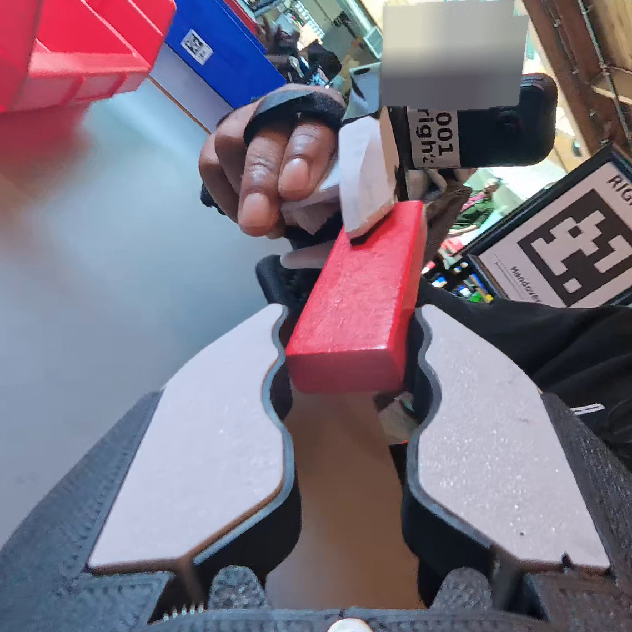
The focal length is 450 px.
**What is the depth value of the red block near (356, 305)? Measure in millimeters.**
~126 millimeters

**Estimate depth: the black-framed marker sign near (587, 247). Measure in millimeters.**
~724 millimeters

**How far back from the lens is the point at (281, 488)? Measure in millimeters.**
~71 millimeters

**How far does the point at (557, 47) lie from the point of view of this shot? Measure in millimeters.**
~4717 millimeters

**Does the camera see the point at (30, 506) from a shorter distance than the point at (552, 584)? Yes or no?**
No

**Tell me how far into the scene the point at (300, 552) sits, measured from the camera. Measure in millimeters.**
~231 millimeters

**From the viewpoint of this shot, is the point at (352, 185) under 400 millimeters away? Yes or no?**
Yes

